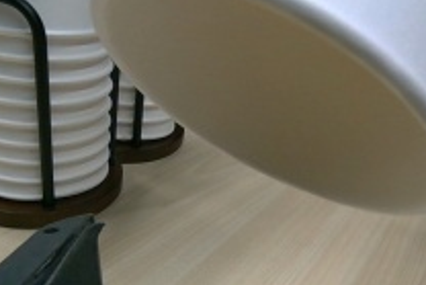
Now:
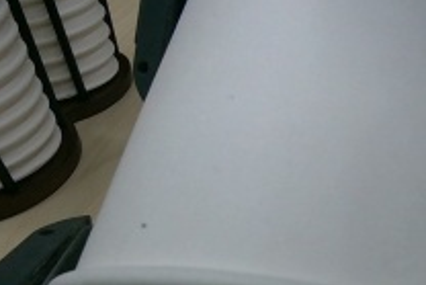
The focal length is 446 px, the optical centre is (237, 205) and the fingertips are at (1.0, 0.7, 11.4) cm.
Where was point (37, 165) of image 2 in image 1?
[80, 189]
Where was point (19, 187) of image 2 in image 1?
[56, 204]
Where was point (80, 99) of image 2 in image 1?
[133, 145]
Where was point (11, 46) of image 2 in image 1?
[101, 79]
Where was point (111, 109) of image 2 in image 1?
[156, 163]
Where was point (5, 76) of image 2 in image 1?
[85, 102]
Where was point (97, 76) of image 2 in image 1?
[154, 130]
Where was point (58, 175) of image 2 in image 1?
[94, 205]
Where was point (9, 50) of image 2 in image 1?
[98, 82]
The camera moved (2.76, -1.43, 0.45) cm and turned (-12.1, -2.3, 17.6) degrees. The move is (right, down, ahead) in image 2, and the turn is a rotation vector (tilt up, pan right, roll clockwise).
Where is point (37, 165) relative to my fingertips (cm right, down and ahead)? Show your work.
Match in image 1: (80, 189)
Lens distortion: small
Corrected for the turn = (80, 189) rotated by (12.1, 2.3, -17.6) degrees = (85, 142)
Parallax in x = 85 - 37 = 48 px
Pixels from centre = 85 - 237 = -152 px
Depth = (focal length × move right - pixels from centre × move ahead) / parallax = (446 × 2.76 - (-152) × 0.45) / 48 = (1230.96 - (-68.4)) / 48 = 1299.36 / 48 = 27.1 cm
Right of the camera = (x - centre x) × depth / focal length = (37 - 237) × 27.1 / 446 = -12.2 cm
Down from the camera = (y - centre y) × depth / focal length = (165 - 205) × 27.1 / 446 = -2.4 cm
From the fingertips = (right, down, depth) - fingertips = (-12.2, -2.4, 27.1) - (1.0, 0.7, 11.4) = (-13.2, -3.1, 15.7) cm
Would the fingertips close on that exact spot? no
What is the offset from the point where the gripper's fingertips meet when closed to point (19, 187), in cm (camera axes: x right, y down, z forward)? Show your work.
Match in image 1: (56, 204)
Lens distortion: small
Corrected for the turn = (56, 204) rotated by (12.1, 2.3, -17.6) degrees = (68, 163)
Parallax in x = 68 - 19 = 49 px
Pixels from centre = 68 - 237 = -169 px
Depth = (focal length × move right - pixels from centre × move ahead) / parallax = (446 × 2.76 - (-169) × 0.45) / 49 = (1230.96 - (-76.05)) / 49 = 1307.01 / 49 = 26.7 cm
Right of the camera = (x - centre x) × depth / focal length = (19 - 237) × 26.7 / 446 = -13.1 cm
Down from the camera = (y - centre y) × depth / focal length = (187 - 205) × 26.7 / 446 = -1.1 cm
From the fingertips = (right, down, depth) - fingertips = (-13.1, -1.1, 26.7) - (1.0, 0.7, 11.4) = (-14.1, -1.8, 15.3) cm
Would the fingertips close on that exact spot? no
